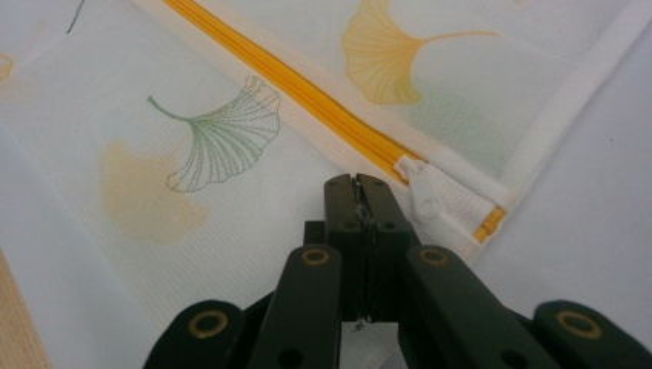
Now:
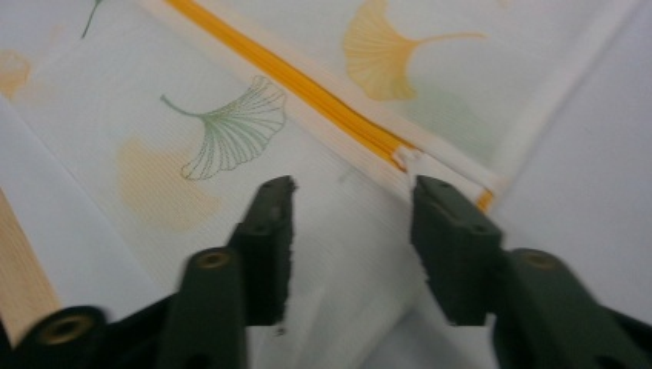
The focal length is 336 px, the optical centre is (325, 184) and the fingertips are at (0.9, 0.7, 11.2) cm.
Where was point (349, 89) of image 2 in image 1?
[349, 92]
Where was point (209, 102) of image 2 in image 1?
[199, 105]
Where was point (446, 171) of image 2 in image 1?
[452, 184]
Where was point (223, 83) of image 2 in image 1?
[214, 84]
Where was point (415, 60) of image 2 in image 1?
[421, 60]
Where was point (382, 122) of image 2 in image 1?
[383, 128]
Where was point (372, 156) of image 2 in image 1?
[373, 167]
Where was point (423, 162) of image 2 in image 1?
[427, 173]
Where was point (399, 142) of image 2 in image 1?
[402, 151]
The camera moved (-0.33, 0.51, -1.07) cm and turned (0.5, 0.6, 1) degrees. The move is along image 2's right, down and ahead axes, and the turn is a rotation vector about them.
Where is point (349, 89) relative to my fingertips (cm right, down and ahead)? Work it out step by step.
Same point in image 1: (349, 92)
Lens distortion: small
Corrected for the turn = (349, 92) rotated by (-0.5, -0.6, -1) degrees = (344, 95)
Shift in y = 95 - 89 = 6 px, too small to triangulate
Estimated depth: about 14.4 cm
Right of the camera = (x - centre x) * depth / focal length = (349 - 325) * 14.4 / 336 = 1.0 cm
Down from the camera = (y - centre y) * depth / focal length = (89 - 184) * 14.4 / 336 = -4.1 cm
From the fingertips = (right, down, depth) - fingertips = (1.0, -4.1, 14.4) - (0.9, 0.7, 11.2) = (0.1, -4.8, 3.2) cm
If I closed now, would that point be between the fingertips? no
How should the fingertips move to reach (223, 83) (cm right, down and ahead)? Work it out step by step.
Same point in image 1: (214, 84)
Lens distortion: small
Corrected for the turn = (214, 84) rotated by (-0.5, -0.6, -1) degrees = (209, 89)
Shift in x = 209 - 223 = -14 px
Pixels from centre = 209 - 325 = -116 px
Depth = (focal length * move right - pixels from centre * move ahead) / shift = (336 * (-0.33) - (-116) * (-1.07)) / (-14) = (-110.88 - 124.12) / (-14) = -235 / (-14) = 16.8 cm
Right of the camera = (x - centre x) * depth / focal length = (223 - 325) * 16.8 / 336 = -5.1 cm
Down from the camera = (y - centre y) * depth / focal length = (83 - 184) * 16.8 / 336 = -5.1 cm
From the fingertips = (right, down, depth) - fingertips = (-5.1, -5.1, 16.8) - (0.9, 0.7, 11.2) = (-6.0, -5.8, 5.6) cm
If I closed now, would that point be between the fingertips? no
